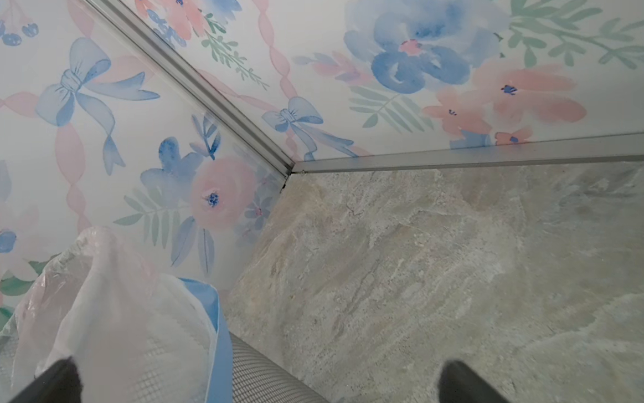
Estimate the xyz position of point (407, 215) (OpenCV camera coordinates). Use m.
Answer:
(0.098, 0.013, 0.472)

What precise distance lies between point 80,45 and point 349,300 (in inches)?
21.34

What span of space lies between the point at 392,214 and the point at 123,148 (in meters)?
0.438

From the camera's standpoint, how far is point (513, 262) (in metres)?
0.365

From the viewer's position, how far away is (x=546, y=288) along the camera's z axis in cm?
33.7

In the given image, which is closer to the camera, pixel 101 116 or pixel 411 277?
pixel 411 277

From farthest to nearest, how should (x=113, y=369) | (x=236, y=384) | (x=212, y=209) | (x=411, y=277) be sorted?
(x=212, y=209) > (x=411, y=277) > (x=236, y=384) > (x=113, y=369)

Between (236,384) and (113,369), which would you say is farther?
(236,384)

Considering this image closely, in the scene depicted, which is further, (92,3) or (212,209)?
(212,209)

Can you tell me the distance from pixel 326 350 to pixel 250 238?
34.1 centimetres

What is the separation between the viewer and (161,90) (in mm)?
614

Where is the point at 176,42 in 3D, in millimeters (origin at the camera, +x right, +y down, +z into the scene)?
(-247, -250, 578)

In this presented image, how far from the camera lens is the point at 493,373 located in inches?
12.95

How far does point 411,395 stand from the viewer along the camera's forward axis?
0.359m

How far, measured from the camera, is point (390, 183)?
52.2 cm

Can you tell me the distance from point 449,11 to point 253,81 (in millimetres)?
327

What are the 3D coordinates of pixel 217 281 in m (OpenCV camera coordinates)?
(-0.203, 0.140, 0.696)

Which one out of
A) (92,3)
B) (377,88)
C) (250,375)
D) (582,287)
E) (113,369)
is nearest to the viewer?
(113,369)

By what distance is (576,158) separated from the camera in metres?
0.383

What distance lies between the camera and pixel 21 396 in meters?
0.074

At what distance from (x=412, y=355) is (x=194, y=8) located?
481mm

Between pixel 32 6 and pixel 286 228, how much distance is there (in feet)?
1.674

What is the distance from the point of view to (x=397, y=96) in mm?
467
